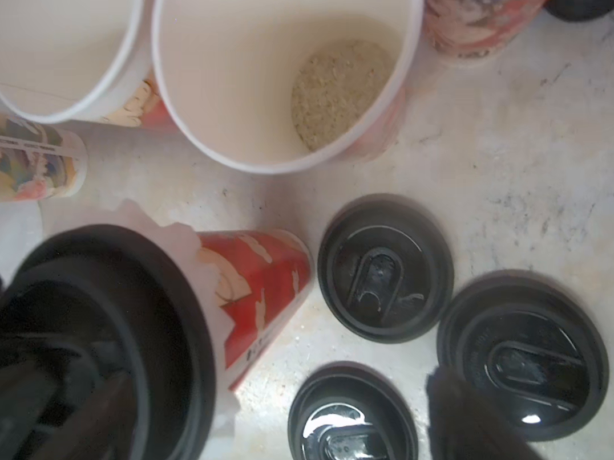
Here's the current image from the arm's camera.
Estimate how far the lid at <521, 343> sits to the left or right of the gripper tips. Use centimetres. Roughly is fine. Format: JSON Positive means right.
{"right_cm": 14}
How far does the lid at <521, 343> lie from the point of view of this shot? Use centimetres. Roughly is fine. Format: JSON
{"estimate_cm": 22}
